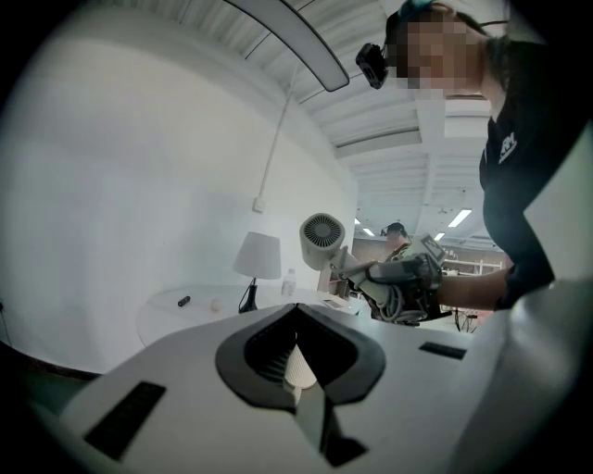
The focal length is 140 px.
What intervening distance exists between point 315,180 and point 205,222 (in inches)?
46.65

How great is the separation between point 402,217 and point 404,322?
4539mm

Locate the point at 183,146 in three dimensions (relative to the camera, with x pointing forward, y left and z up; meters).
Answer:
(0.579, 0.644, 0.511)

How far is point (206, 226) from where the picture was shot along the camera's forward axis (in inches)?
28.74

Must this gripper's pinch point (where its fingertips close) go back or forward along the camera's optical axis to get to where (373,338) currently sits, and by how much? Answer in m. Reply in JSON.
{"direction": "back", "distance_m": 0.057}

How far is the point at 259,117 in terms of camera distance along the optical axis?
0.909 meters

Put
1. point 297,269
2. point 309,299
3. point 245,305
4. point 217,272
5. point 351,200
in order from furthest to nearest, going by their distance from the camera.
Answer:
point 351,200
point 297,269
point 309,299
point 217,272
point 245,305

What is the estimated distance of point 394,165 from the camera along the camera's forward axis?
6.184ft

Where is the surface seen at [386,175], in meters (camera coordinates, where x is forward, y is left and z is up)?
(2.209, -1.657, 1.136)

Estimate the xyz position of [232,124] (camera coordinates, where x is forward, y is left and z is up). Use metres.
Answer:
(0.763, 0.454, 0.781)

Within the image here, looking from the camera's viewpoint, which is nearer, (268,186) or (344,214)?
(268,186)

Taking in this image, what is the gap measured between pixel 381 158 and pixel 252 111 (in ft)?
6.459

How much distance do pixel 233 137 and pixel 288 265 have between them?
1.103 metres

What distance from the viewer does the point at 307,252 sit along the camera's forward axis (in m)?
0.233

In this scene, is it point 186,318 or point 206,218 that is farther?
point 206,218

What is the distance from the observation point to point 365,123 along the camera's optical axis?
1.306 meters

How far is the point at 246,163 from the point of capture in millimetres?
886

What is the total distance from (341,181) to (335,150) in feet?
1.576

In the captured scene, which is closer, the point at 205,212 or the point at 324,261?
the point at 324,261

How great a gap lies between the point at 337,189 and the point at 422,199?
7.788 feet

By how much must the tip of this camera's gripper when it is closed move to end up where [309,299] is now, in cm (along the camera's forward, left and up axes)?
(81.6, -8.0, -39.0)

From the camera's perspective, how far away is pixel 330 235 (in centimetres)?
21.5

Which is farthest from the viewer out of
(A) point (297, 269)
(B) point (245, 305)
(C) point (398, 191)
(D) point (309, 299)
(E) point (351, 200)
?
(C) point (398, 191)

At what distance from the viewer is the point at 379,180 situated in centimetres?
241.4

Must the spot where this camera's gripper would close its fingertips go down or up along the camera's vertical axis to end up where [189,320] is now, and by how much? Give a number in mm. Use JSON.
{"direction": "down", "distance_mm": 254}

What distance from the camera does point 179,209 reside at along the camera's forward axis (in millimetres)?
614

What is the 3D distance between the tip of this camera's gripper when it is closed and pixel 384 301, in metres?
0.156
